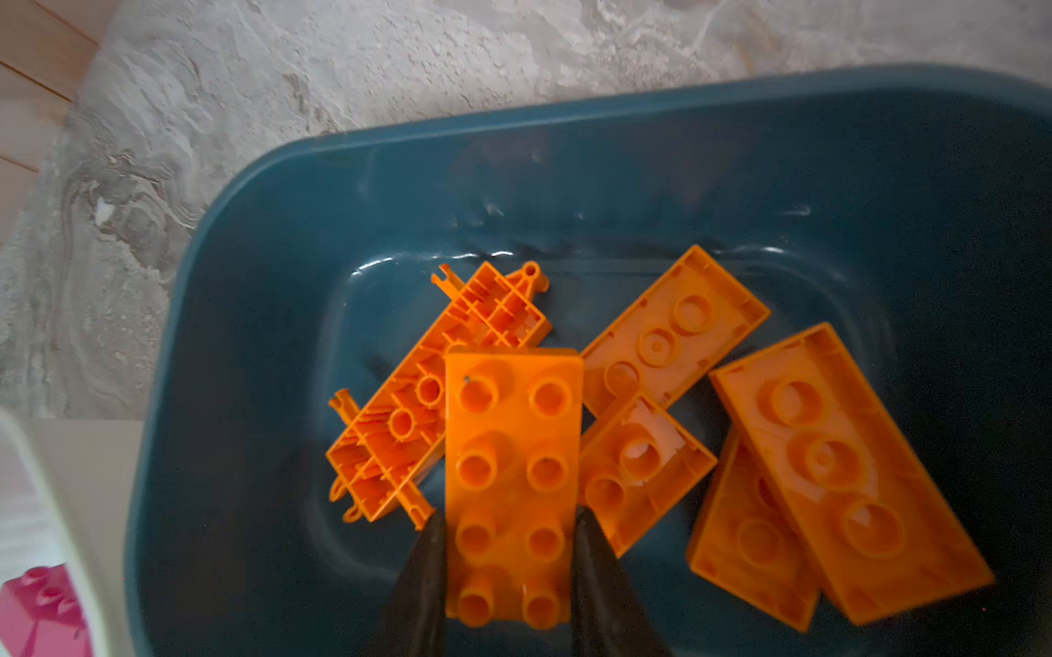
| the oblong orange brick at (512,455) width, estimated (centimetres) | 3.0 |
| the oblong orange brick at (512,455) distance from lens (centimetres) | 8.3 |
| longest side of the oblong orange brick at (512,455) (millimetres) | 59 |
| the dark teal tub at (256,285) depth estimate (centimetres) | 14.5 |
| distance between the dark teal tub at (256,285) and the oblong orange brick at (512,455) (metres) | 0.124 |
